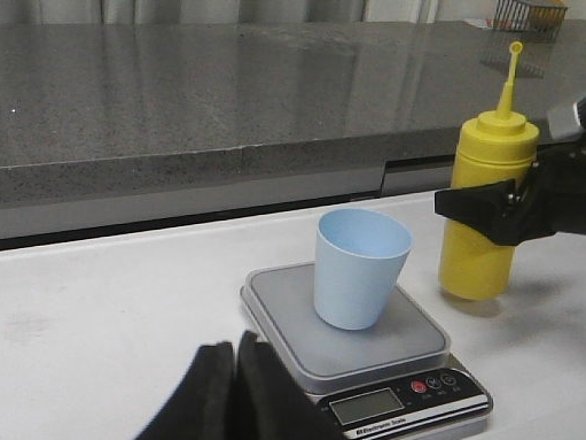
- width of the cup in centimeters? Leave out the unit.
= 6.4
